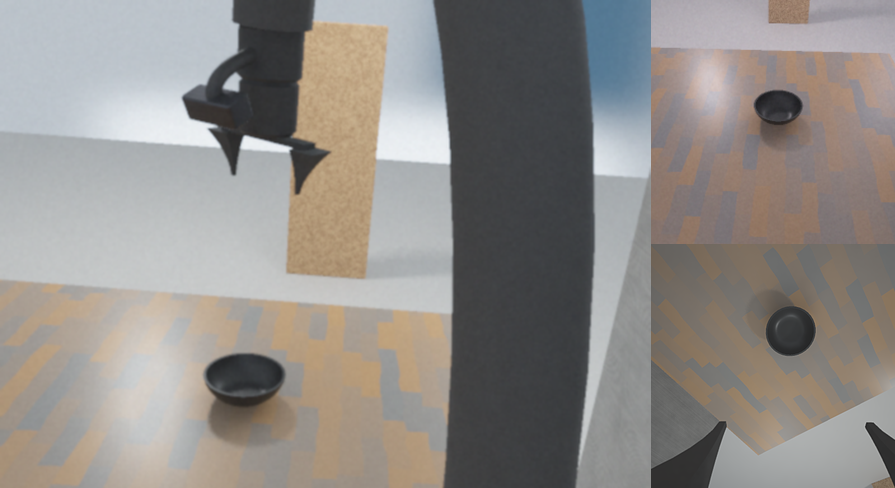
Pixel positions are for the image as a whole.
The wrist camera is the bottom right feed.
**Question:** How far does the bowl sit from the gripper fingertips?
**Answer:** 24.4 cm

